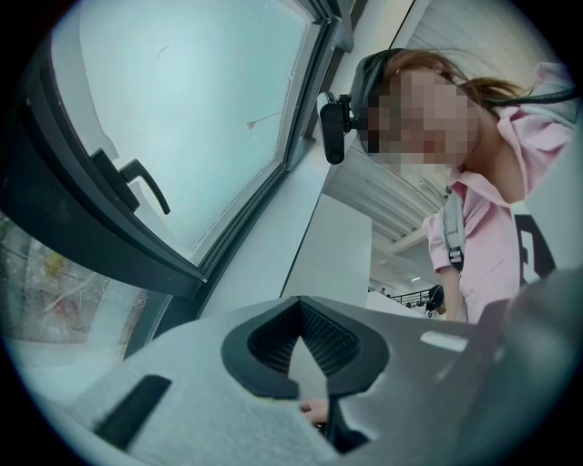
**In this picture, how far from the camera is the spot at [398, 255], in millimetres?**
2328 millimetres.

**How far from the camera would you say the spot at [390, 175] is, in millimetres?**
1426 millimetres.

**Find the distance between the spot at [178, 218] and the camera. Give it in millimetres.**
314 millimetres.

**Check whether the distance from the camera to the spot at [253, 151] exceeds 1100 millimetres.**
No.

